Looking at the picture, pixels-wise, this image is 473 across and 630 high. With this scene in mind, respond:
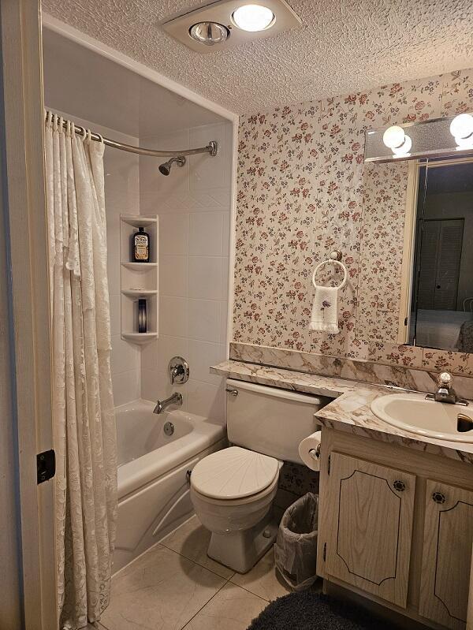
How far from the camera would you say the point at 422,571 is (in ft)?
4.84

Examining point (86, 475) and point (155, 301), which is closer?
point (86, 475)

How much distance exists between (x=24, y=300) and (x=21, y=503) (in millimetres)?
418

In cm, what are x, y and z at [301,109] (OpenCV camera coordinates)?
(33, -105, 214)

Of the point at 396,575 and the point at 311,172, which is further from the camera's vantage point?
the point at 311,172

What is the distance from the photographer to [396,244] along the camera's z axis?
1.91 metres

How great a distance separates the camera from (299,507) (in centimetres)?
203

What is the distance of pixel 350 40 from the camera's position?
1.51m

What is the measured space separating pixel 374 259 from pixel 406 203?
277mm

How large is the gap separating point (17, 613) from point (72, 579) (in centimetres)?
82

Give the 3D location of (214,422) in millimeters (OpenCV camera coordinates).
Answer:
(-131, 647, 2531)

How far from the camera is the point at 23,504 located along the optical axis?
87 cm

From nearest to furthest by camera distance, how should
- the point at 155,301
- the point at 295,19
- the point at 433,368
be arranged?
the point at 295,19
the point at 433,368
the point at 155,301

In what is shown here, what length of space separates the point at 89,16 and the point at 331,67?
94 cm

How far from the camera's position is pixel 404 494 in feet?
4.89

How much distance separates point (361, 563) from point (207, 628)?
2.13 feet

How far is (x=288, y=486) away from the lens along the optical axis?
91.7 inches

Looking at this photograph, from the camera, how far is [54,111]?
2.29m

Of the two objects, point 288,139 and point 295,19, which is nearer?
point 295,19

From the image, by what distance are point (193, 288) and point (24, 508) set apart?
1814 mm

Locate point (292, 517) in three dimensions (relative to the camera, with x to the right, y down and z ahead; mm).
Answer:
(265, 964, 1997)

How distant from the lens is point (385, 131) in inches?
73.5

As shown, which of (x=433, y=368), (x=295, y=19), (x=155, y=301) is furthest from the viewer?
(x=155, y=301)
